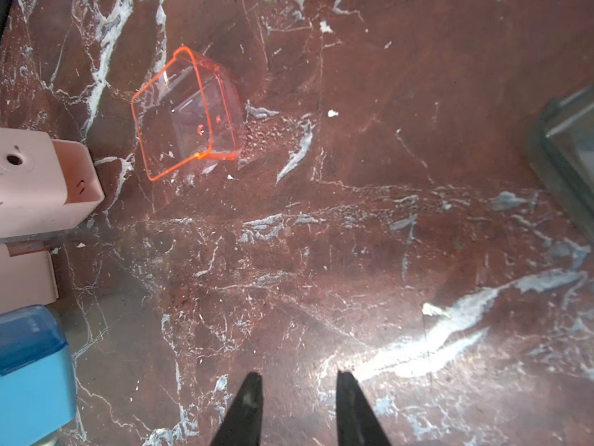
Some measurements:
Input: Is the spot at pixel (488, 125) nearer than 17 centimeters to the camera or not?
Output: Yes
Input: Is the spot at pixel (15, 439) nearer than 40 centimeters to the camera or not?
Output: Yes
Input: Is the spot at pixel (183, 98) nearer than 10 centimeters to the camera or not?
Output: No
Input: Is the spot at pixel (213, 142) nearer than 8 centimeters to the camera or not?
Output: No
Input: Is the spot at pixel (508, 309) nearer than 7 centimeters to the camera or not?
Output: No
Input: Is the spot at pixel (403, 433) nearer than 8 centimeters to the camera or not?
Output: No
